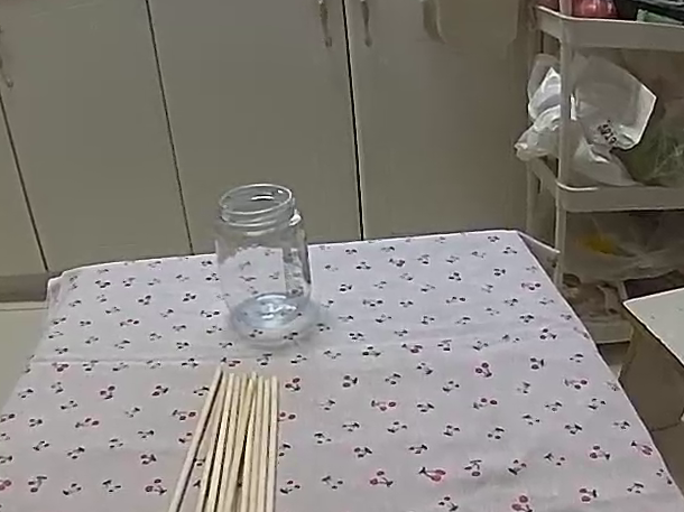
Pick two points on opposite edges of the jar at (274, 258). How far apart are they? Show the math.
True span ≈ 8.1 cm
Endpoints: (217, 267), (307, 254)
Span in pixels = sqrt((307 - 217)^2 + (267 - 254)^2) = 91 px
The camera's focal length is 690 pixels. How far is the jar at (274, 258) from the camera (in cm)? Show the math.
Distance from the camera = focal length * true span / span in pixels = 690 * 8.1 / 91 = 61.4 cm
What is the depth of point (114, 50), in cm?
127.8
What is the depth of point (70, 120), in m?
1.38
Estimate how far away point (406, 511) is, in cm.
43.5
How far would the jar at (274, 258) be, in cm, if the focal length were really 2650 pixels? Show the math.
Distance from the camera = focal length * true span / span in pixels = 2650 * 8.1 / 91 = 235.9 cm
